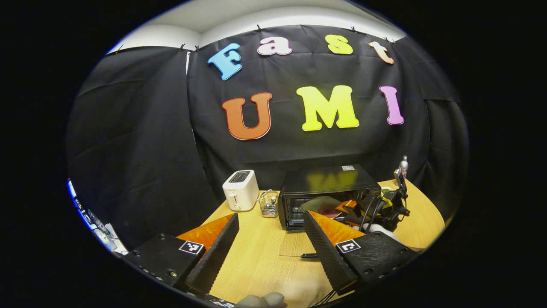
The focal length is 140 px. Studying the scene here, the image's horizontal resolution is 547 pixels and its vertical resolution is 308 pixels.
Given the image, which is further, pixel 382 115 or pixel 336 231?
pixel 382 115

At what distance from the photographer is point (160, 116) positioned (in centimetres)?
51.5

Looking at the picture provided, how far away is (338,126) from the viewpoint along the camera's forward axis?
2.162ft

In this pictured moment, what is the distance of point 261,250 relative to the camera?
0.34 metres

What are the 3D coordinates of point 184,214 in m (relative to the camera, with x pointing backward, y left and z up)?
(-0.617, 0.517, -0.381)

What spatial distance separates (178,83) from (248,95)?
0.47m

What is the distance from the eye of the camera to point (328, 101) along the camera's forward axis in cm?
64.2

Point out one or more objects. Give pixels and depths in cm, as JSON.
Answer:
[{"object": "door handle", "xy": [310, 256], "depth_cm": 27.3}]

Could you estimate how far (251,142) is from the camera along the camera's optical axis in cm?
75.0

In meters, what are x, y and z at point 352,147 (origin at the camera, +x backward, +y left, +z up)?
(-0.655, -0.439, 0.058)

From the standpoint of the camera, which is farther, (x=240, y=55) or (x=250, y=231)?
(x=240, y=55)

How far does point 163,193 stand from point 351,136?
3.500ft

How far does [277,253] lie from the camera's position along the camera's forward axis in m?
0.32

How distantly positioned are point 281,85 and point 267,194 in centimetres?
65.9

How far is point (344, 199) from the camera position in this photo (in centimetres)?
33.9

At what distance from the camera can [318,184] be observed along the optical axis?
1.303 feet

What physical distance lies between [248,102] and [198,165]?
515 mm

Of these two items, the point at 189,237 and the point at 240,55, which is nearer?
the point at 189,237
